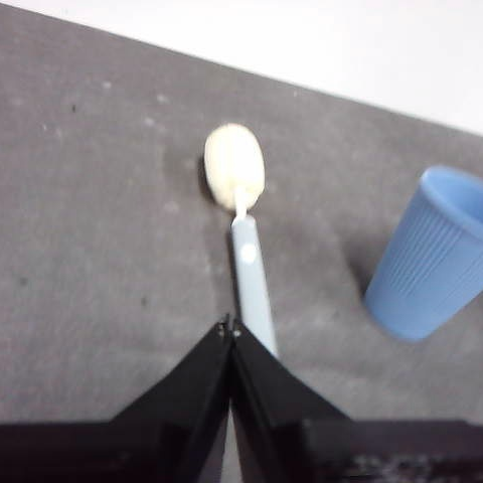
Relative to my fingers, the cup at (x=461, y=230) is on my right.
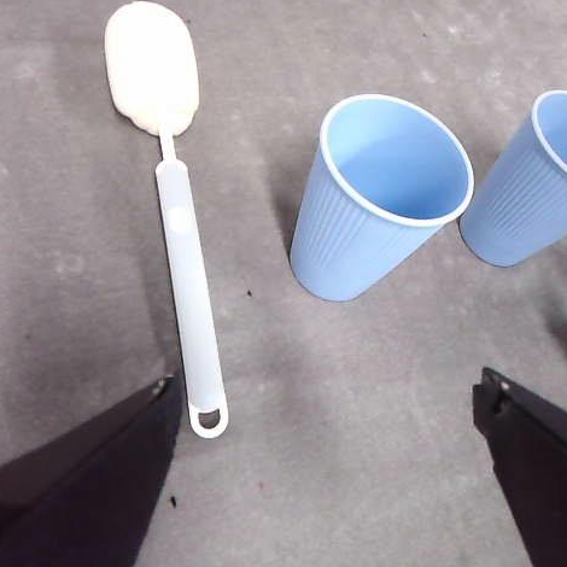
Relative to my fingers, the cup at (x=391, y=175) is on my right.
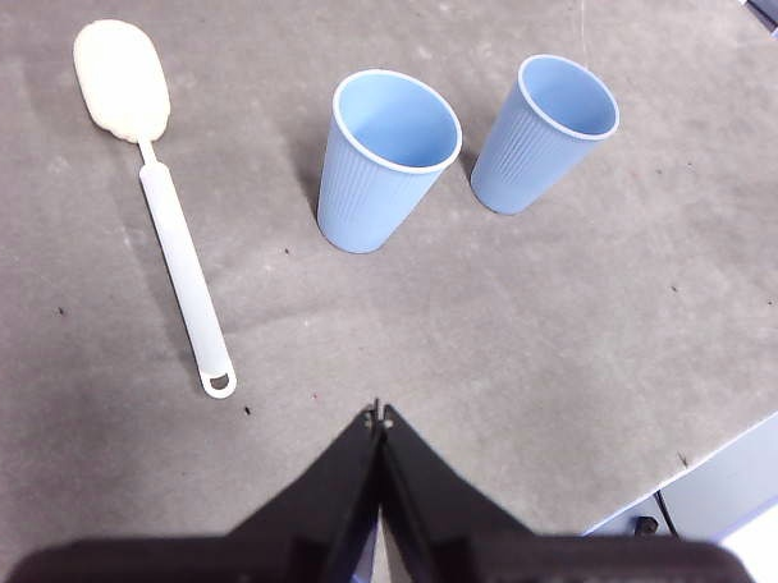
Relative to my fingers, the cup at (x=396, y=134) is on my right.
